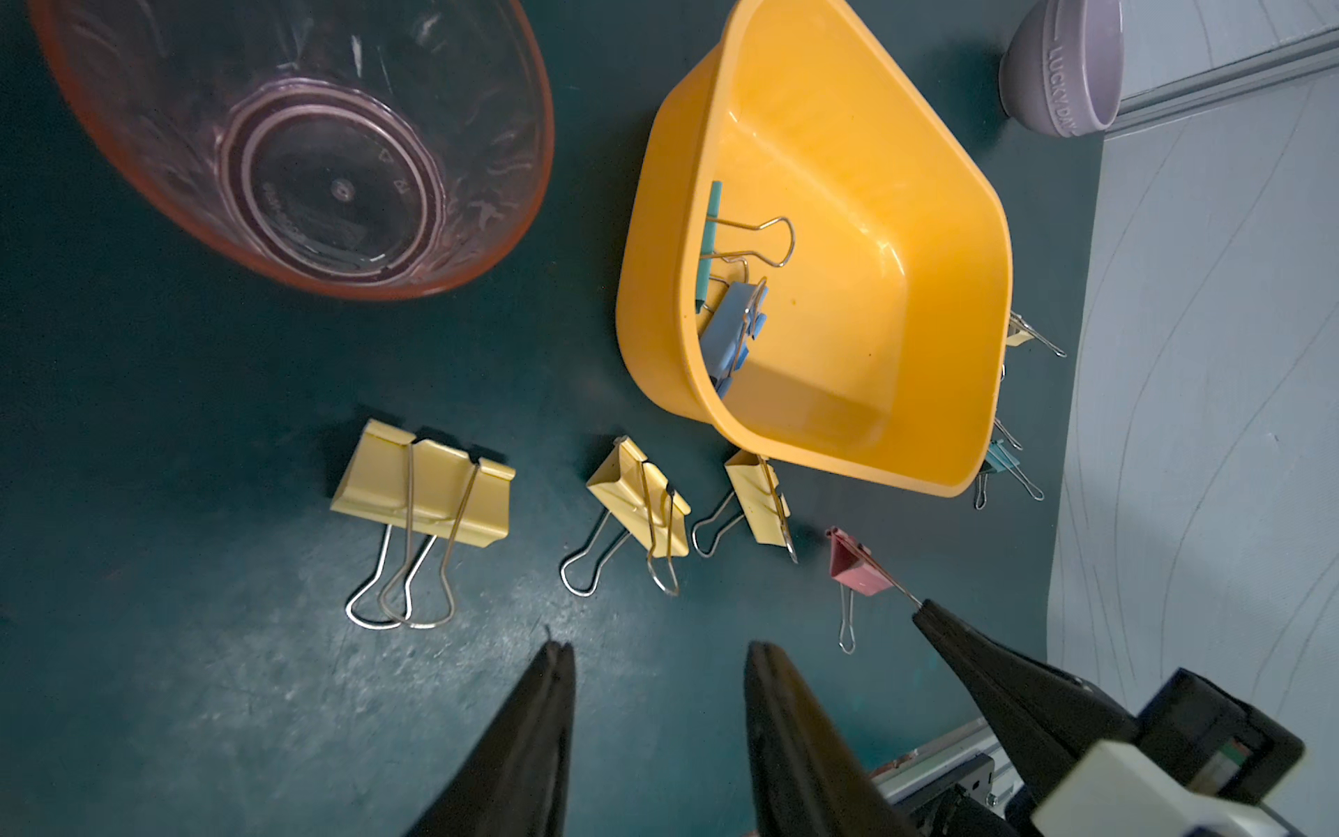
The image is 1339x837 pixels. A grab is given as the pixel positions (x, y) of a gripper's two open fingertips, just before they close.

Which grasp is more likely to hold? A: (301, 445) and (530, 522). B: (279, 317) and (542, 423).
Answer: A

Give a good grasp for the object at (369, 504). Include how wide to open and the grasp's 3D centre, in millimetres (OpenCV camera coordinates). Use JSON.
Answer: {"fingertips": [[279, 451], [540, 520]], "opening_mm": 83, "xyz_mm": [-78, 27, 158]}

